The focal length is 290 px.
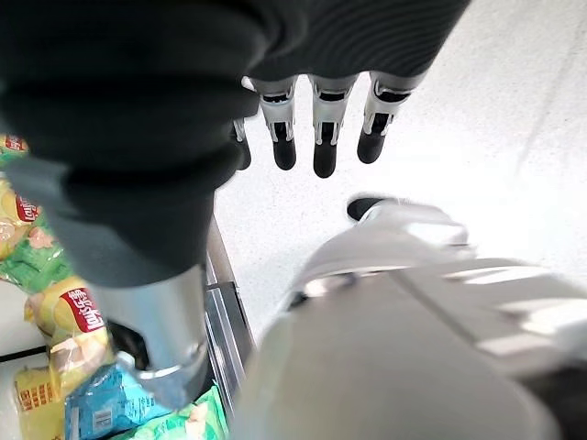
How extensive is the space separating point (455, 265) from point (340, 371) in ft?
0.370

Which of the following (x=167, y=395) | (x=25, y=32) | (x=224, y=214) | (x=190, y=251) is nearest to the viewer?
(x=25, y=32)

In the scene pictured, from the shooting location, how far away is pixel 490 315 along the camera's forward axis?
13.7 centimetres

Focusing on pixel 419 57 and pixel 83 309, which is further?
pixel 83 309

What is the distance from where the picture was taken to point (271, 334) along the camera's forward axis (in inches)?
5.04

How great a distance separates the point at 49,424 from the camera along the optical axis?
0.496 metres

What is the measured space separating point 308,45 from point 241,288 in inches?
30.43

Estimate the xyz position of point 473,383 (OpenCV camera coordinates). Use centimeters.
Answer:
(6.9, 5.4, 10.4)

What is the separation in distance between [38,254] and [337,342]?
68.9 cm

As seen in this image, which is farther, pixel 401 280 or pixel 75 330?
pixel 75 330

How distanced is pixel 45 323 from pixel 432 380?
2.096 feet

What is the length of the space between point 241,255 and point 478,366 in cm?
73.7

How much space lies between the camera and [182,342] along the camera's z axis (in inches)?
2.98

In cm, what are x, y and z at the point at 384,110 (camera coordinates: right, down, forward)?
(5.0, -5.9, 14.0)

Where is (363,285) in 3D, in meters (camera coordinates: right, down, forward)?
(0.044, 0.027, 0.154)

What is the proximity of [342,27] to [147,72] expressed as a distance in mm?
53

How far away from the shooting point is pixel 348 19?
0.227 ft

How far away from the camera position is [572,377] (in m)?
0.109

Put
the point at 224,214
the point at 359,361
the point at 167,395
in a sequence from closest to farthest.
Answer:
the point at 167,395, the point at 359,361, the point at 224,214

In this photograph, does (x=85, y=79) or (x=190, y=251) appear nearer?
(x=85, y=79)

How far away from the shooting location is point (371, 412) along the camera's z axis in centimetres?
9.4

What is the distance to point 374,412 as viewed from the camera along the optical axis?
0.308 ft

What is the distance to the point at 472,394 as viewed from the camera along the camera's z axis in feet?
0.328
